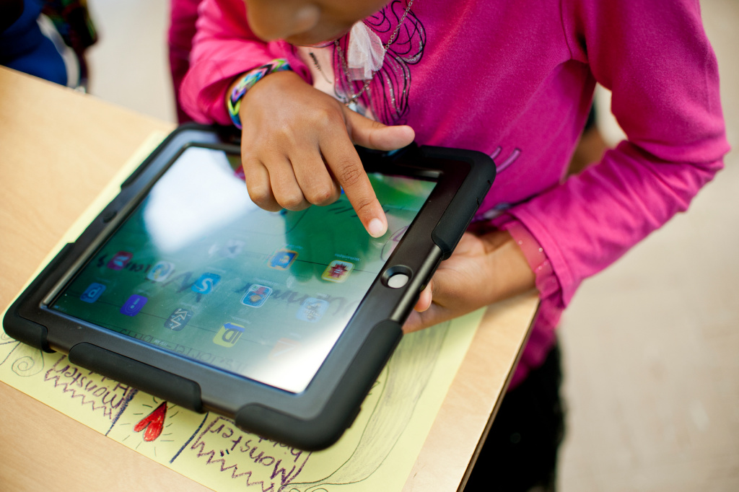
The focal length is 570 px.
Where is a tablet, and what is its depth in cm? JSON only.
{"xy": [250, 284], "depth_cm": 34.9}
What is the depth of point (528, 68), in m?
0.368
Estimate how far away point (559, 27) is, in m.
0.350
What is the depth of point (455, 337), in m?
0.390
